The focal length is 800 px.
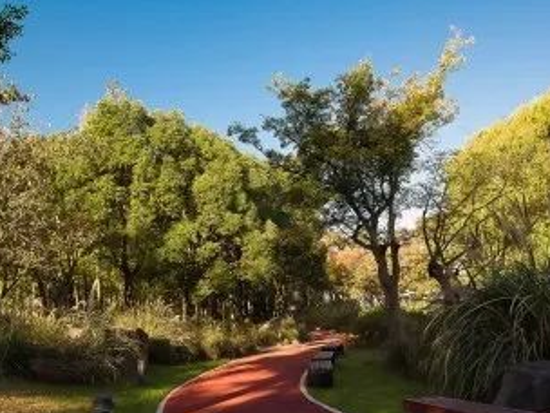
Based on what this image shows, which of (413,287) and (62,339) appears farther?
(413,287)

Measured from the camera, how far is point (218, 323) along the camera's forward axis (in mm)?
32782

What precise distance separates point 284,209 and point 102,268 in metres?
14.3

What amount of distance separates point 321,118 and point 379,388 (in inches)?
415

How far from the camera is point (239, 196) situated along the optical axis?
125ft

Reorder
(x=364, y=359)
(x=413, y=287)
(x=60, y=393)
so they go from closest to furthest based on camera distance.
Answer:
(x=60, y=393) → (x=364, y=359) → (x=413, y=287)

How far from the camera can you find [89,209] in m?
31.5

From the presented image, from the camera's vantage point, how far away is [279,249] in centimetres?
4143

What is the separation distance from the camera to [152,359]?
80.7ft

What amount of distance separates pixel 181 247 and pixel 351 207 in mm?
11207

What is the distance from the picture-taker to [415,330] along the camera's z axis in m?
18.7

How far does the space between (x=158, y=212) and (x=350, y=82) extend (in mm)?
12992

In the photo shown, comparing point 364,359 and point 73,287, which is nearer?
point 364,359

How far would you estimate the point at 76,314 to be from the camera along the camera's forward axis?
21.5m

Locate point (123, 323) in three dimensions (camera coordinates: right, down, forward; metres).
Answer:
(-4.61, 3.56, 23.89)

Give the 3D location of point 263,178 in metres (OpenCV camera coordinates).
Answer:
(-0.66, -1.46, 42.07)

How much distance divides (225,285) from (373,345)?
9.81m

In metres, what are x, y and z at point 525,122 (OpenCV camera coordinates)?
(12.64, -4.24, 41.74)

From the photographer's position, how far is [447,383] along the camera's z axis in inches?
488

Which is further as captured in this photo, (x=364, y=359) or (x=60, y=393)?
(x=364, y=359)

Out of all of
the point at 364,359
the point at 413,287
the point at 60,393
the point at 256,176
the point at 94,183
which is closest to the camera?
the point at 60,393

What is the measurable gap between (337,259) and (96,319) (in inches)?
2091

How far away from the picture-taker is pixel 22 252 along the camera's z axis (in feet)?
74.7
